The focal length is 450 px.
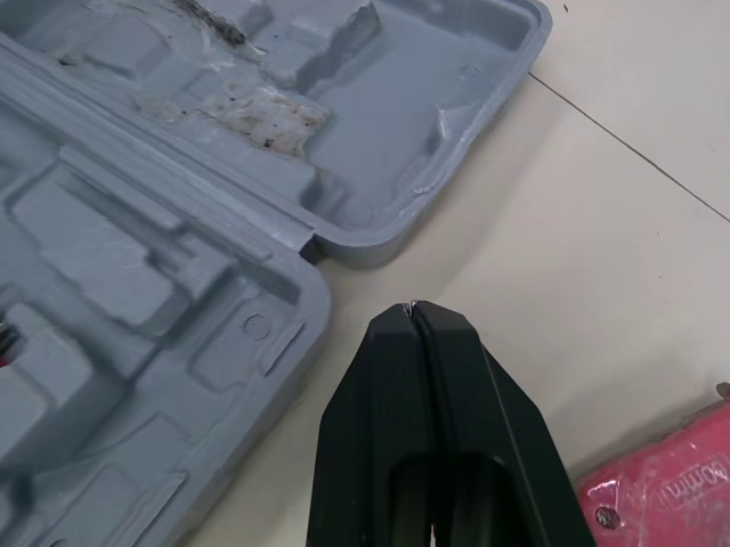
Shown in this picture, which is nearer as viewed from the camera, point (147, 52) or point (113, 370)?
point (113, 370)

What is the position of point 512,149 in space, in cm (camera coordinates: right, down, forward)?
(5.6, -4.7, 17.2)

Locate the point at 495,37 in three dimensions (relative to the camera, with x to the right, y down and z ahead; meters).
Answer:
(0.052, -0.097, 0.183)

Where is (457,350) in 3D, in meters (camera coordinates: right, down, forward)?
(0.014, 0.012, 0.071)

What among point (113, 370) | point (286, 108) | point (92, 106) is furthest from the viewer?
point (286, 108)

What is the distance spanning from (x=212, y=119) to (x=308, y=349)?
9.9 centimetres

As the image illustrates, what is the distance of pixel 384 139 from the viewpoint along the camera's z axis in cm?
17.1

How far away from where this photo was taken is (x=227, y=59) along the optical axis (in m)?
0.184

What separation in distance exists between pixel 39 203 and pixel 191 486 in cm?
10.4

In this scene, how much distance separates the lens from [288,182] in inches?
5.59

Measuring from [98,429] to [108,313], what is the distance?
31mm

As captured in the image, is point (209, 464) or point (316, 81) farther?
point (316, 81)

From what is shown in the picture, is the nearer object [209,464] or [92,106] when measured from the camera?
[209,464]

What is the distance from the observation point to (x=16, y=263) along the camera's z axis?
136 millimetres

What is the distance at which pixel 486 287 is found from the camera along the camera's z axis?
0.146m

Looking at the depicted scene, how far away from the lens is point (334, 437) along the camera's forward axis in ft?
0.210

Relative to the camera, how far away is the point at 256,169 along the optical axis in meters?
0.144

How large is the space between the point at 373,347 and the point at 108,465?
0.091 metres

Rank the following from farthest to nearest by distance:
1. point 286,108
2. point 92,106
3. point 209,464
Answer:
1. point 286,108
2. point 92,106
3. point 209,464

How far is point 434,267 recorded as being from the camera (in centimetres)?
15.0

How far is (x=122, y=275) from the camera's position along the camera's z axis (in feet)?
0.419

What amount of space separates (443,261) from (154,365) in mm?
95

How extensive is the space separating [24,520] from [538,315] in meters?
0.150
